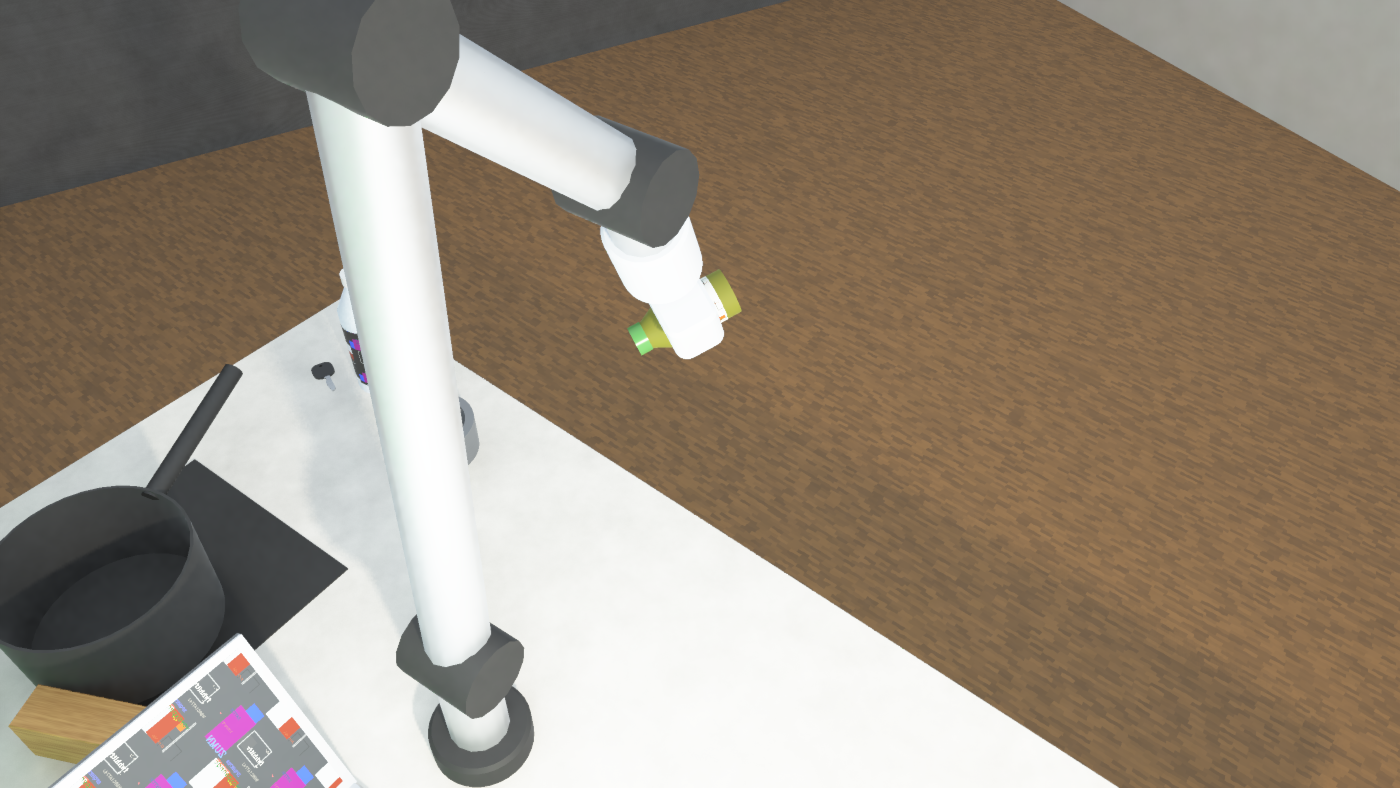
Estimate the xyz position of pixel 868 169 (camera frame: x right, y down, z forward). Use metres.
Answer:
(0.520, -0.693, 3.285)

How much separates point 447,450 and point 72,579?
680mm

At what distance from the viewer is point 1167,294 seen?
2.879m

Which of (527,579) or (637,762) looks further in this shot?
(527,579)

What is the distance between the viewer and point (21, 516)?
1235 mm

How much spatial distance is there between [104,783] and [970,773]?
0.764m

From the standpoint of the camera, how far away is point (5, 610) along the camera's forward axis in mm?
1070

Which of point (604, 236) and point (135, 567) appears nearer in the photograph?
point (604, 236)

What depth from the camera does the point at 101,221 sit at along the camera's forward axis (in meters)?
3.051

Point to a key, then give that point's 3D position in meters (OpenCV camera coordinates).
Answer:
(324, 373), at (-0.494, -0.027, 1.402)

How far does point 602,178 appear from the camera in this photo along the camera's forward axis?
72.5cm

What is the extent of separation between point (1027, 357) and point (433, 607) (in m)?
2.142

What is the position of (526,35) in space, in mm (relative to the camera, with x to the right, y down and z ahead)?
(-589, -1217, 3614)

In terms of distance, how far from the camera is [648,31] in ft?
12.644

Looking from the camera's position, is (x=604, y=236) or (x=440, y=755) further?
(x=440, y=755)

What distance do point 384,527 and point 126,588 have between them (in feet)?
0.904

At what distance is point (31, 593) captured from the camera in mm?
1113

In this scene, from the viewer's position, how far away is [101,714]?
998 mm
